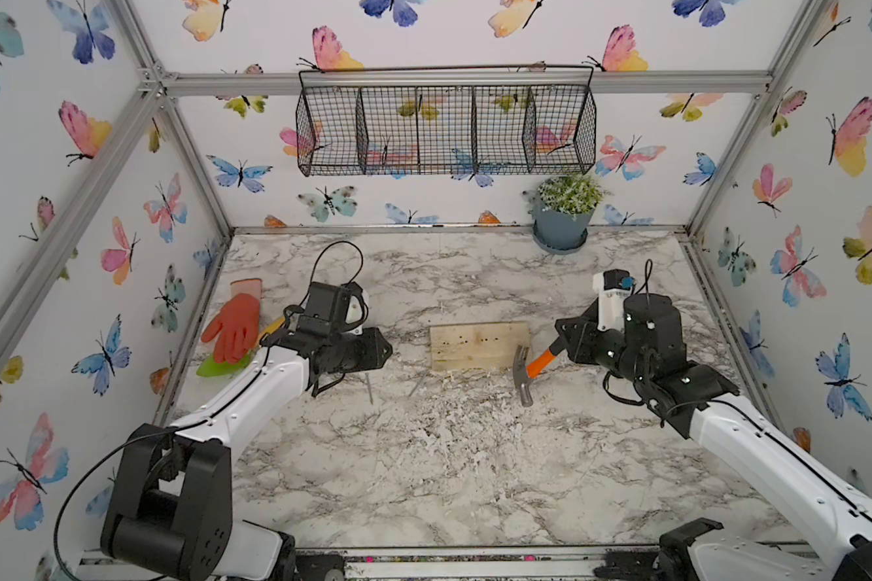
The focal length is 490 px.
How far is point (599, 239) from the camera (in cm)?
121.6
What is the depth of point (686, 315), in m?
1.07
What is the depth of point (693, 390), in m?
0.58
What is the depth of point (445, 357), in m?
0.97
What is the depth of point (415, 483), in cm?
85.0
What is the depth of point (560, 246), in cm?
118.9
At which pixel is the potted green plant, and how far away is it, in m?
(567, 203), 1.091 m
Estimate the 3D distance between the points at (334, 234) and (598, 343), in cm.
74.0
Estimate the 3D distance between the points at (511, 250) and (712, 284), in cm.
48.9
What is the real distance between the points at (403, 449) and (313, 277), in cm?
37.7
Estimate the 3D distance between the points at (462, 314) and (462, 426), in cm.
25.3
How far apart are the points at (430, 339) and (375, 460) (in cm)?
25.1
